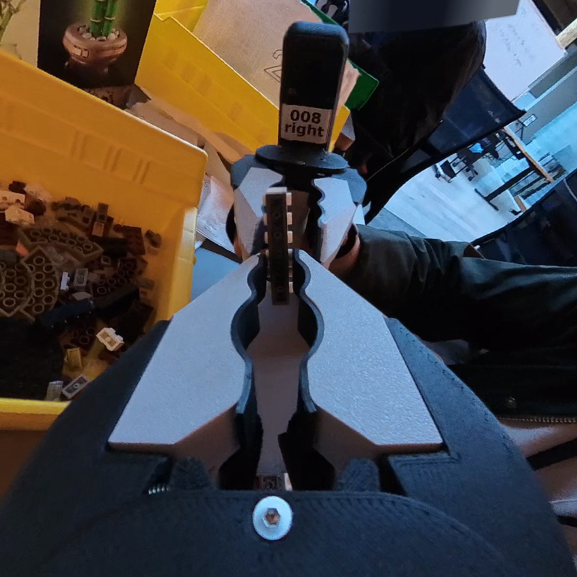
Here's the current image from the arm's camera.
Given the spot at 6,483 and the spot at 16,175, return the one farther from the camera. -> The spot at 16,175.
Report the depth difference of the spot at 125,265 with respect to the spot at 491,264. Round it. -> Approx. -6 inches.
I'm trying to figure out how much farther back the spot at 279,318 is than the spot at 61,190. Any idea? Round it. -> Approx. 4 inches.
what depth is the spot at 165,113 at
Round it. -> Approx. 16 inches.
